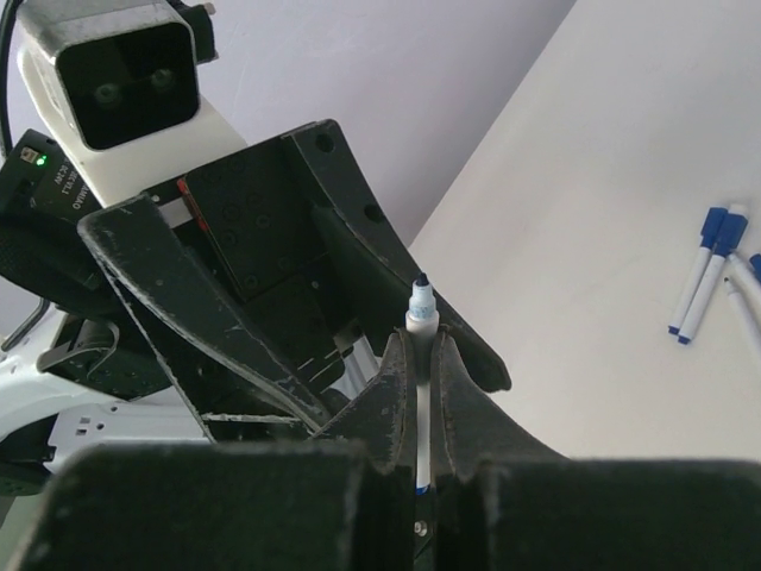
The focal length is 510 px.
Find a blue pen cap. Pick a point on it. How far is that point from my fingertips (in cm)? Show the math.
Where the fingertips would meet: at (425, 344), depth ≈ 14.9 cm
Blue pen cap: at (733, 226), depth ≈ 37.9 cm
Ahead = object depth - fingertip depth = 37.9 - 14.9 = 23.0 cm
Right of the fingertips ≈ 22.6 cm
Down from the fingertips ≈ -6.1 cm
Total distance = √(ahead² + right² + down²) = √(23.0² + 22.6² + (-6.1)²) = 32.8 cm
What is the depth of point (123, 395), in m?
0.312
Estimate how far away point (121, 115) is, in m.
0.171
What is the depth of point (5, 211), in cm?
20.4
